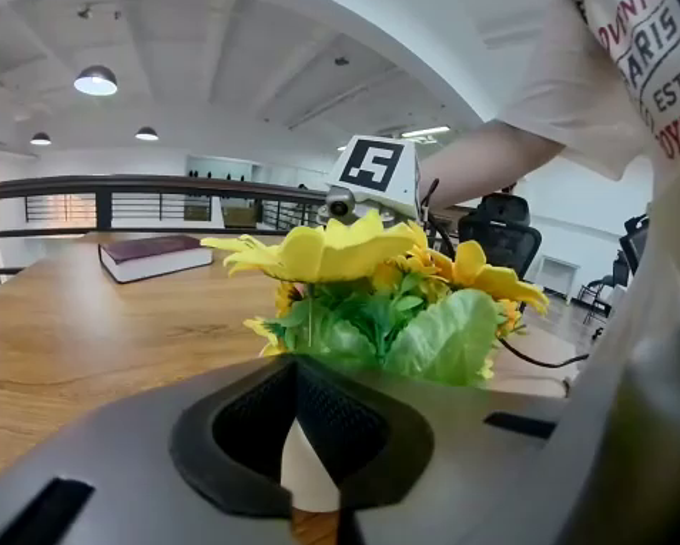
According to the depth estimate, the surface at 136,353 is 16 centimeters from the camera.
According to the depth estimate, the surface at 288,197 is 99 centimeters from the camera.
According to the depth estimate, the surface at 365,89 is 339 centimeters from the camera.
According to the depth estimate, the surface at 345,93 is 362 centimeters from the camera.
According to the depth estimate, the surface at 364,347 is 12 centimeters from the camera.
